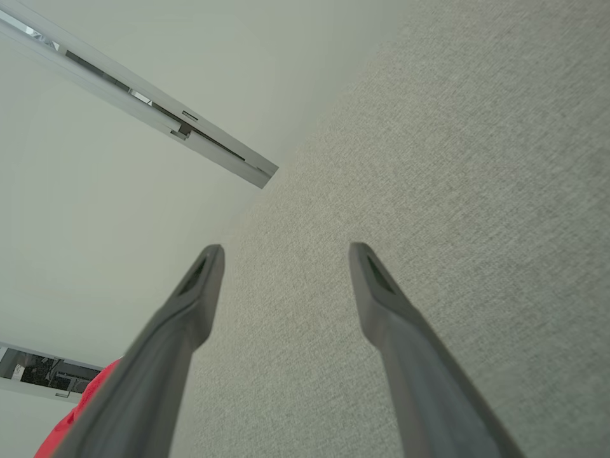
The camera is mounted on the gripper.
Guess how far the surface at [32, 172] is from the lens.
Around 66.7 cm.
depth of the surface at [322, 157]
Around 33.8 cm.
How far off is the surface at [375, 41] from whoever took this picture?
Around 66.1 cm.
